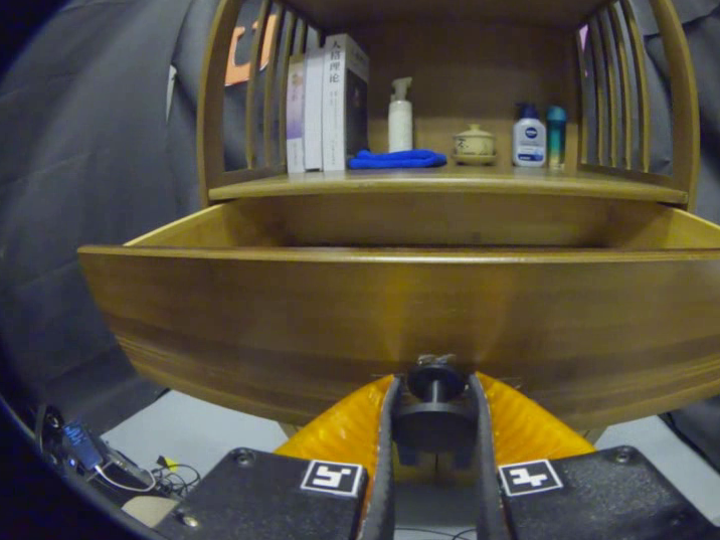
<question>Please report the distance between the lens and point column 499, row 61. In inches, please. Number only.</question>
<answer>18</answer>
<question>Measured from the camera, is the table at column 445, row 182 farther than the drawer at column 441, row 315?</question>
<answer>yes</answer>
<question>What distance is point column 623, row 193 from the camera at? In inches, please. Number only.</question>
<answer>9</answer>
